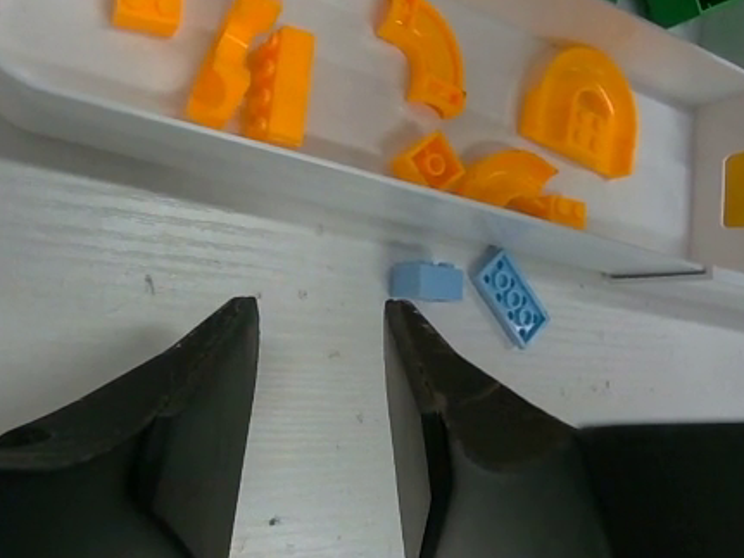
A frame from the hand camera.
Where would the small blue brick at (503, 289) land, bottom or top, once the image is given a quarter-turn counterclockwise?

Top.

If I add a logo on one half, which half keeps it off the small blue brick at (503, 289), right or left?

Left.

